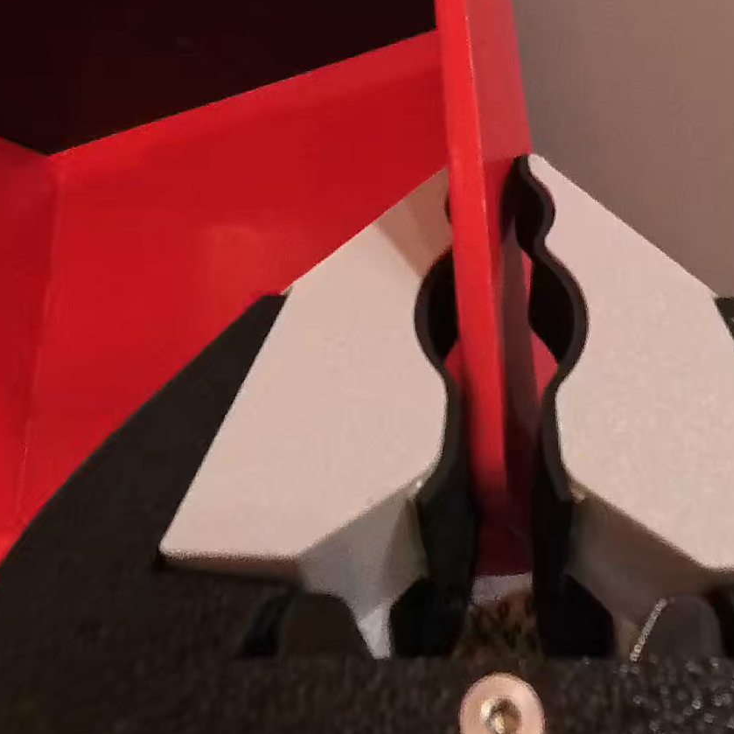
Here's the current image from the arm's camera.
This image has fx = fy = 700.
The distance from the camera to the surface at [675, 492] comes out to 6.9 centimetres.
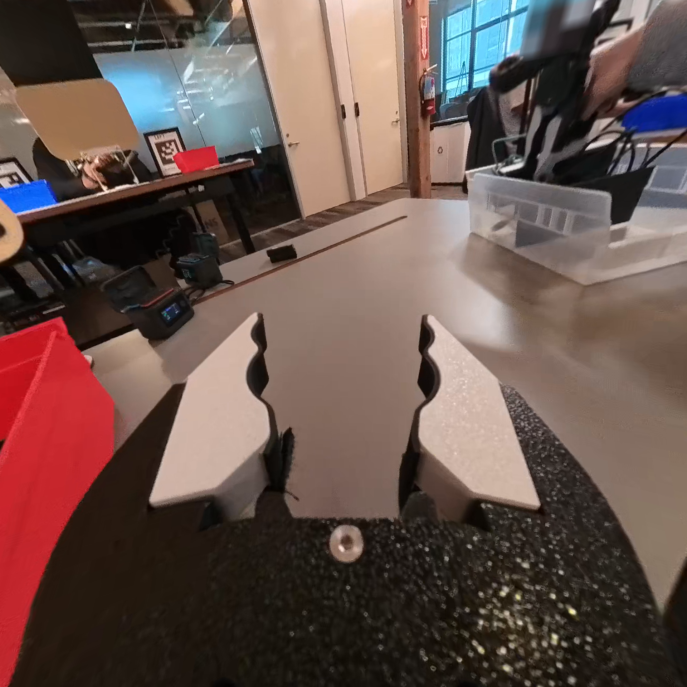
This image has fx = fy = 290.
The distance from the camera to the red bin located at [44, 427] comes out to 17.3 centimetres.
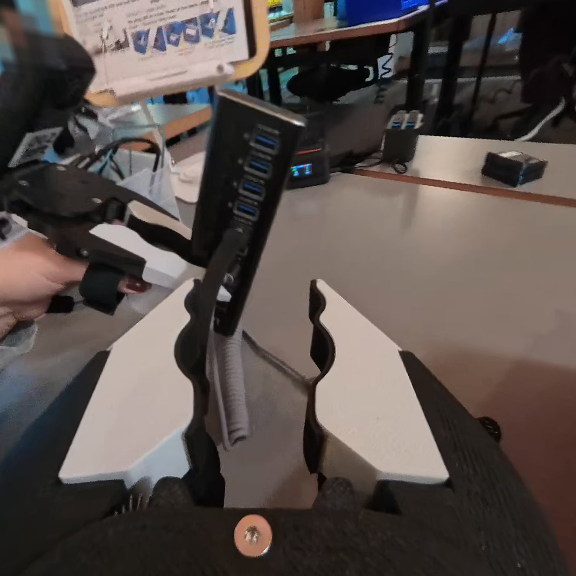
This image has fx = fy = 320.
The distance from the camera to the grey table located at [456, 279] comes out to 33.8 centimetres.
